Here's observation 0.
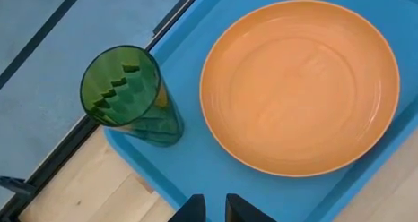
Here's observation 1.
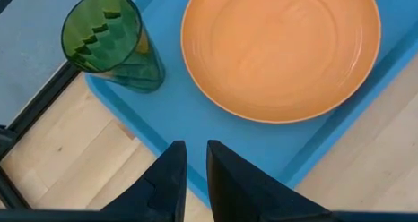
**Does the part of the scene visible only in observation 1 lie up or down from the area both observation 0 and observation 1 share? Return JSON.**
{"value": "down"}

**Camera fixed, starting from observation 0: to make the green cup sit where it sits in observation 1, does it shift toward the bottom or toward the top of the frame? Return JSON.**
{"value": "toward the top"}

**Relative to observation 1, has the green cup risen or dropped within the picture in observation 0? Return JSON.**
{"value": "dropped"}

